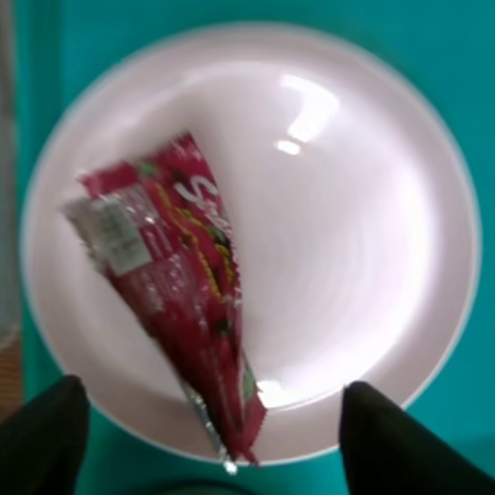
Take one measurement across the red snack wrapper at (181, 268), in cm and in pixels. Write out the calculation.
True size ≈ 13.0 cm
Edge pixels: (122, 163), (265, 416)
Size in the image = sqrt((265 - 122)^2 + (416 - 163)^2) = 291 px
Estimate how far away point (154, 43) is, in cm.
19.5
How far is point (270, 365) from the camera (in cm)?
22.0
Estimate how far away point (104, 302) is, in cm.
21.0
